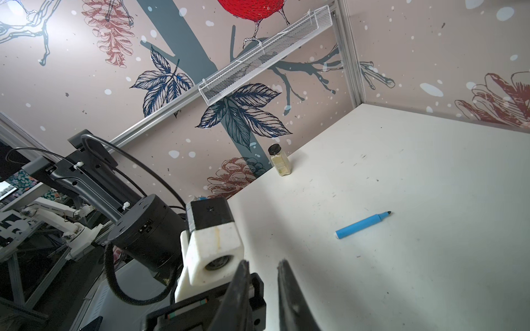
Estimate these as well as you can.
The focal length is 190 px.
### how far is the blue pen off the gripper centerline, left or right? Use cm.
right: 23.7

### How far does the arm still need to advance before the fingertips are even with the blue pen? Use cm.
23.3

